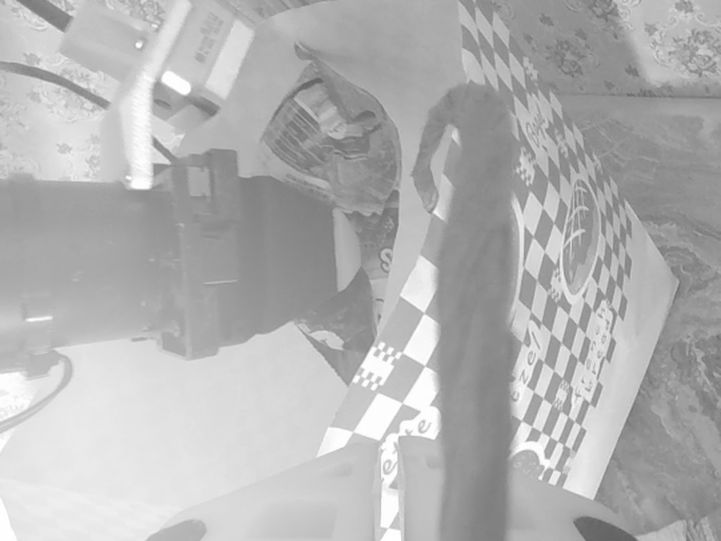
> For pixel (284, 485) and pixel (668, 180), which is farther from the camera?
Pixel (668, 180).
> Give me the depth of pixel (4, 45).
502 mm.
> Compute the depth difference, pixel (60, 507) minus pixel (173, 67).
72 mm.
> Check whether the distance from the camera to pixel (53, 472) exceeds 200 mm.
Yes.
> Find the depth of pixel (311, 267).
205 mm.
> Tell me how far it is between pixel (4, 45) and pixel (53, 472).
436 mm.
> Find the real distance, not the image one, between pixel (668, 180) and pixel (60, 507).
443 mm.
